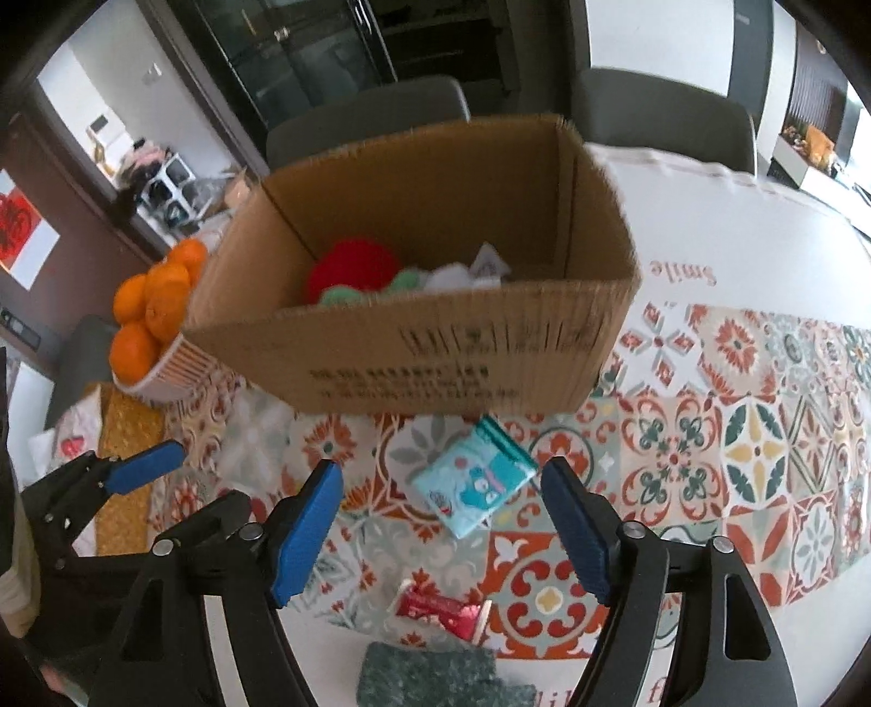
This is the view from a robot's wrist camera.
[request] Which object is smaller, the small blue packet at column 476, row 475 or the cardboard box at column 434, row 192, in terms of real physical size?
[reply] small blue packet
[request] The cardboard box at column 434, row 192 won't move. To reach it, does the small blue packet at column 476, row 475 go up or down in the image?
[reply] up
